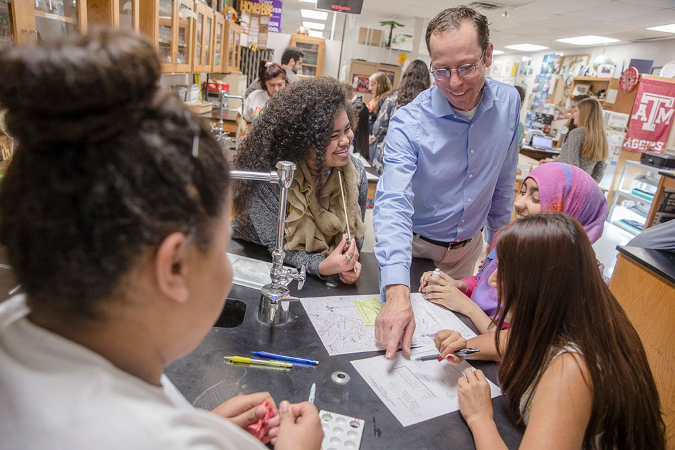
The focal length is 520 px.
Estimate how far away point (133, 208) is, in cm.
51.6
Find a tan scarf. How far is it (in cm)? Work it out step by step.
Pixel: (322, 211)
Edge pixels: (301, 249), (350, 160)
Size in pixels = sqrt((350 - 301)^2 + (249 - 160)^2) = 102 px
Physical size ≈ 28.6 cm
Depth = focal length * physical size / size in pixels = 520 * 28.6 / 102 = 145.8 cm
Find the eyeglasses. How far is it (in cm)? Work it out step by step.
Pixel: (459, 70)
Edge pixels: (433, 75), (482, 60)
Size in pixels = sqrt((482 - 433)^2 + (75 - 60)^2) = 51 px
Physical size ≈ 13.9 cm
Depth = focal length * physical size / size in pixels = 520 * 13.9 / 51 = 141.7 cm
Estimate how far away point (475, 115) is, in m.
1.542
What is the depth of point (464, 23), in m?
1.402
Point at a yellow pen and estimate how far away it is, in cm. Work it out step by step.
Pixel: (258, 361)
Edge pixels: (224, 357), (292, 366)
Size in pixels = sqrt((292 - 224)^2 + (366 - 357)^2) = 69 px
Physical size ≈ 12.6 cm
Depth = focal length * physical size / size in pixels = 520 * 12.6 / 69 = 95.0 cm
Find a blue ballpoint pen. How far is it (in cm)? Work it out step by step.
Pixel: (284, 357)
Edge pixels: (251, 353), (318, 363)
Size in pixels = sqrt((318 - 251)^2 + (363 - 353)^2) = 68 px
Physical size ≈ 12.6 cm
Depth = focal length * physical size / size in pixels = 520 * 12.6 / 68 = 96.4 cm
